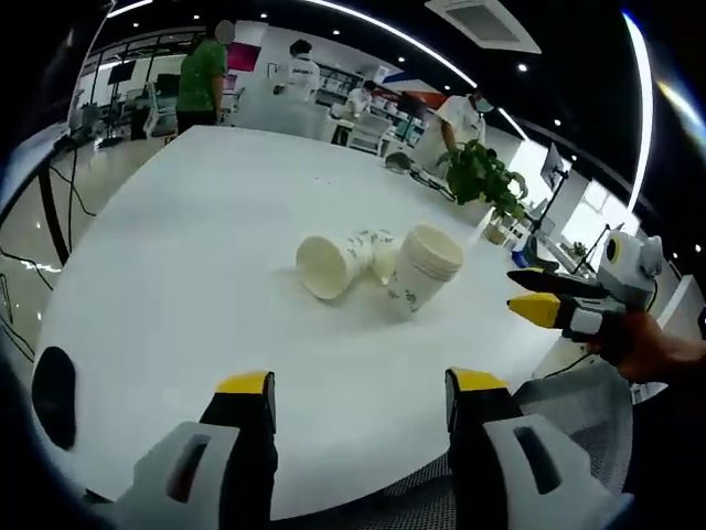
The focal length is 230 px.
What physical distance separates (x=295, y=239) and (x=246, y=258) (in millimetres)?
91

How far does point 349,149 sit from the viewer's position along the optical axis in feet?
3.411

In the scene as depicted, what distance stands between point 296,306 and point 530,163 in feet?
17.007

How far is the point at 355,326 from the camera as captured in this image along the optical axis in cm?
26.5

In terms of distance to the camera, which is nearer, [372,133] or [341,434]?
[341,434]

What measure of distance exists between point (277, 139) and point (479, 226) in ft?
2.878

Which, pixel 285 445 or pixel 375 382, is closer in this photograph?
pixel 285 445

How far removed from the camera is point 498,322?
37.7cm

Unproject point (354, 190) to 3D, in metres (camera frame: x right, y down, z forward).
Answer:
(-0.015, -0.198, 0.607)

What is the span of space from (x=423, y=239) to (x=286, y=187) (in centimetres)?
34.5

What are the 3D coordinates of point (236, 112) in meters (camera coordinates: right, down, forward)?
(-0.565, -0.693, 0.784)

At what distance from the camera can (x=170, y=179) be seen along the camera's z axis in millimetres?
347

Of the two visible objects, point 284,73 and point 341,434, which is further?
point 284,73

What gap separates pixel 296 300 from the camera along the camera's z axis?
10.32 inches

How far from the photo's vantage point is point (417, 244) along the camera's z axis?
248mm

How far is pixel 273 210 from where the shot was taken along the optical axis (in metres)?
0.389

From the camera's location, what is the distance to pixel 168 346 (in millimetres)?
153
